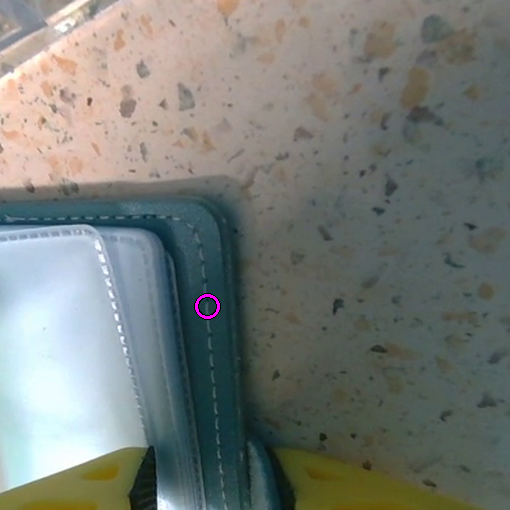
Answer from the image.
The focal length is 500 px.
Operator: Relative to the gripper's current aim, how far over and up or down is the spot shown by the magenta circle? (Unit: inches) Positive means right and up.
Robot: [0.0, 1.4]
